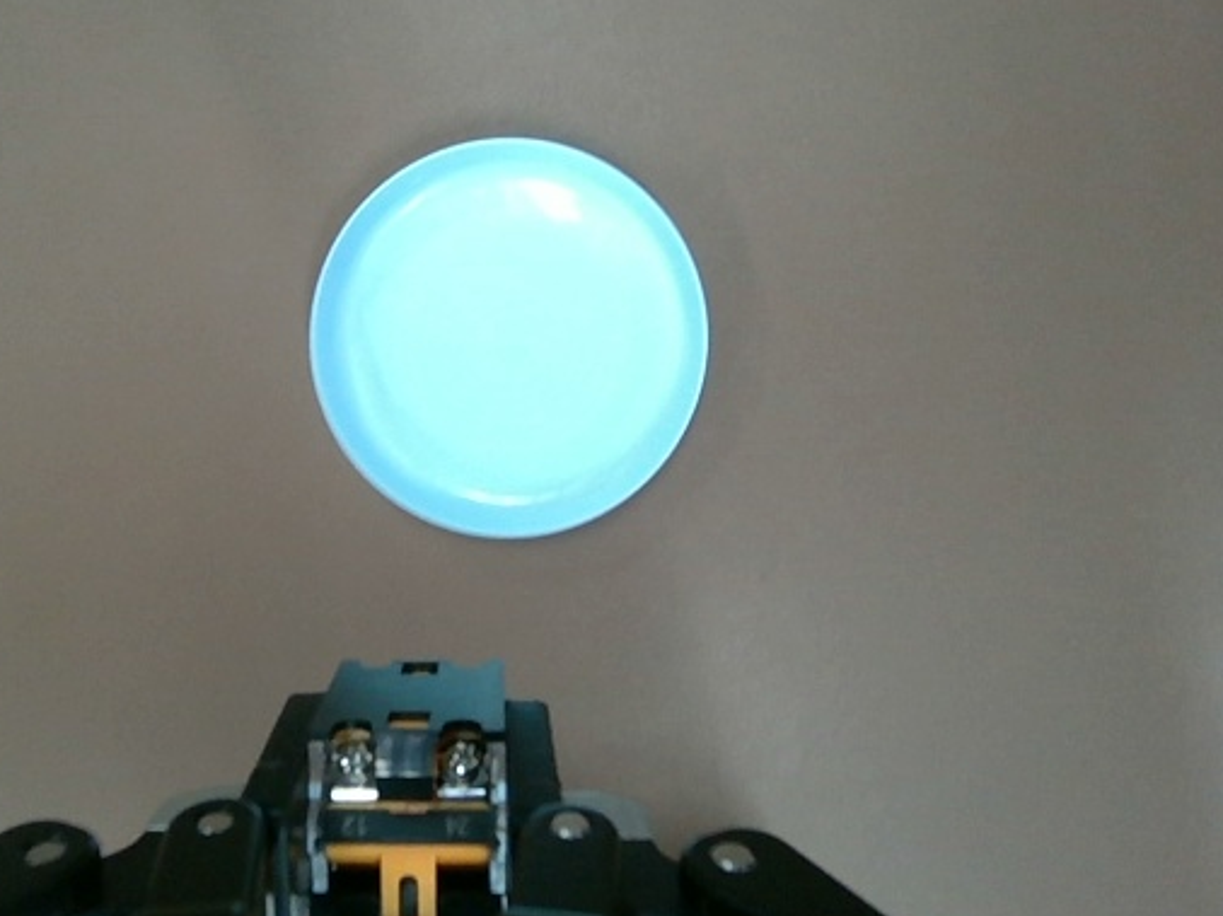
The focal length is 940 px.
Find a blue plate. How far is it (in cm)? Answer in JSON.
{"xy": [511, 334], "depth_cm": 45.2}
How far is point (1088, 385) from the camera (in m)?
0.438
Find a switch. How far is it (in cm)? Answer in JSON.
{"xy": [412, 779], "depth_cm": 13.9}
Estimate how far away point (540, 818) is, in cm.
12.0
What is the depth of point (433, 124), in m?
0.445
